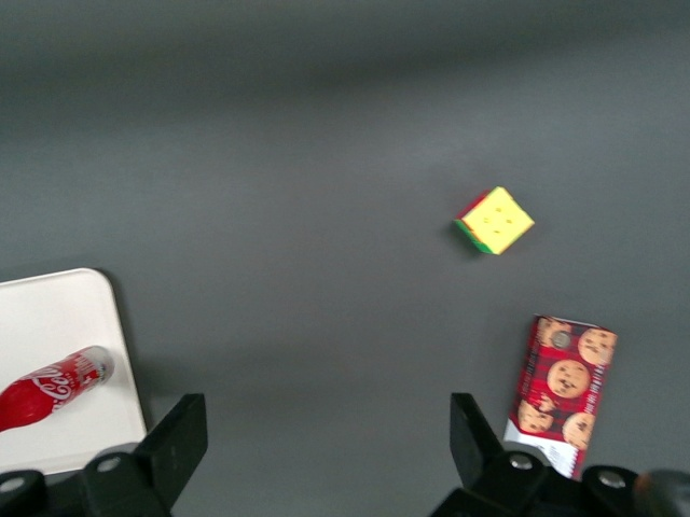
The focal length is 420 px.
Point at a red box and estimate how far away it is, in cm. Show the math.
Location: (568, 358)
Endpoints: (542, 451), (577, 322)
Size in pixels = √((577 − 542)² + (451 − 322)²) = 134 px
Real size ≈ 16.7 cm
Distance = focal length × real size / size in pixels = 420 × 16.7 / 134 = 52.3 cm
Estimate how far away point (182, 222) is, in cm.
53.2
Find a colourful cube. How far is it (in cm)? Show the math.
Location: (494, 220)
Endpoints: (476, 200), (512, 242)
Size in pixels = √((512 − 476)² + (242 − 200)²) = 55 px
Real size ≈ 6.3 cm
Distance = focal length × real size / size in pixels = 420 × 6.3 / 55 = 48.1 cm
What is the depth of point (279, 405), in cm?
55.1
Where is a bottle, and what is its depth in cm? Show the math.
Location: (49, 388)
Endpoints: (43, 369), (62, 406)
Size in pixels = √((62 − 43)² + (406 − 369)²) = 42 px
Real size ≈ 4.7 cm
Distance = focal length × real size / size in pixels = 420 × 4.7 / 42 = 47.0 cm
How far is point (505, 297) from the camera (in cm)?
53.5
